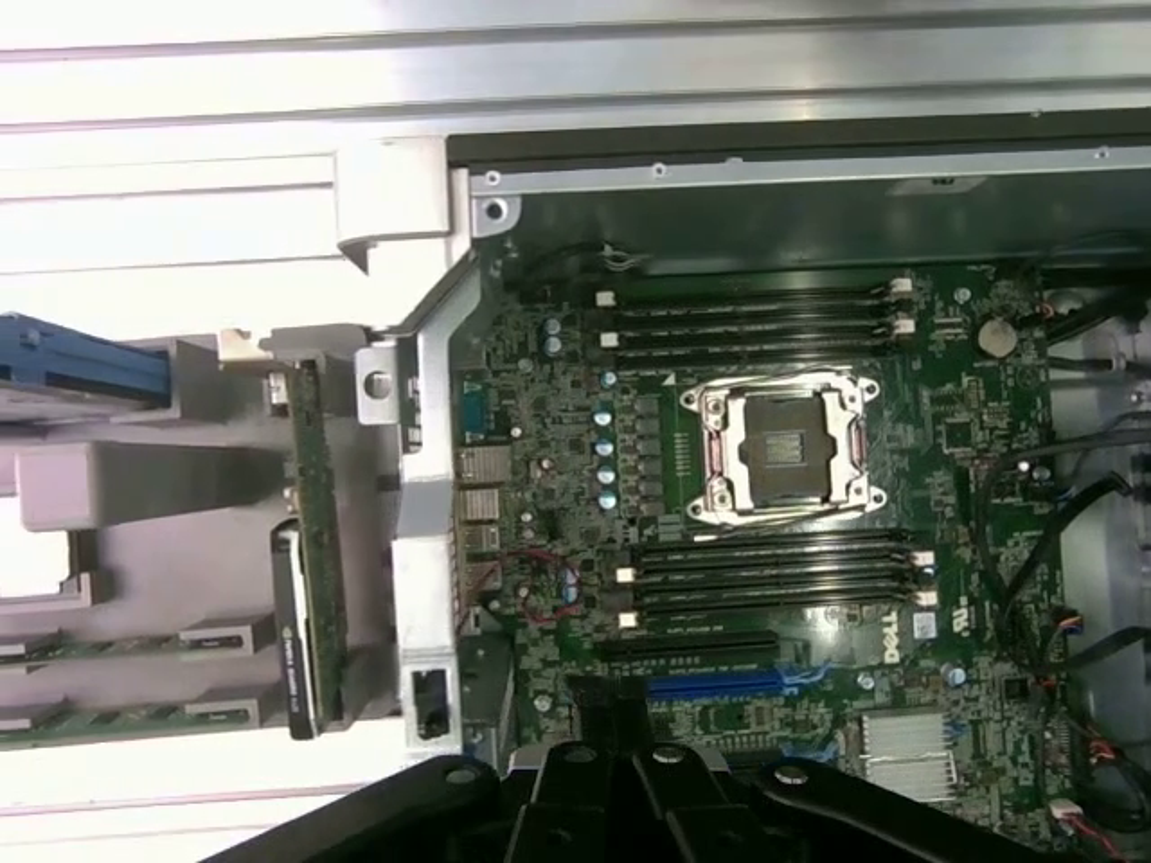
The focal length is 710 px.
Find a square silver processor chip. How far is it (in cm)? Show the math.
Location: (785, 459)
Opposite edges: (703, 454), (863, 443)
Span in pixels = √((863 - 703)² + (454 - 443)²) = 160 px
True span ≈ 8.2 cm
Depth = focal length · true span / span in pixels = 710 · 8.2 / 160 = 36.4 cm
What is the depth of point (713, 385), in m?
0.36
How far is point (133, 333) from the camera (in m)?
0.38
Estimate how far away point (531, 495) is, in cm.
35.7
